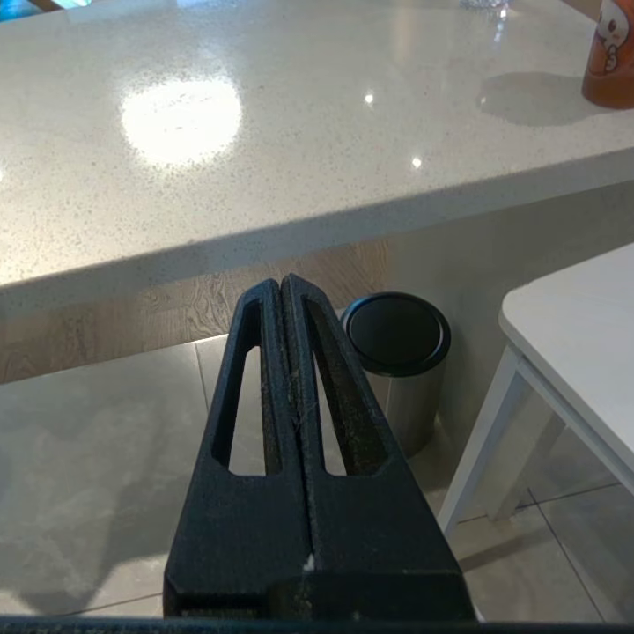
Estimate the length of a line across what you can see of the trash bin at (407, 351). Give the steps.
Real size ≈ 25.3 cm
Edges: (379, 293), (436, 411)
Size in pixels = √((436 - 379)² + (411 - 293)²) = 131 px
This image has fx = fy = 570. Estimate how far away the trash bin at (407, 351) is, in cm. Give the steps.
Depth = focal length · real size / size in pixels = 570 · 25.3 / 131 = 110.1 cm
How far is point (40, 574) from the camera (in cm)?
110.4
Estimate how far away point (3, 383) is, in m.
1.42
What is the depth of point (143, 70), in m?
0.68
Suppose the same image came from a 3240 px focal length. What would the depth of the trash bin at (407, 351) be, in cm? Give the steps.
Depth = focal length · real size / size in pixels = 3240 · 25.3 / 131 = 625.7 cm
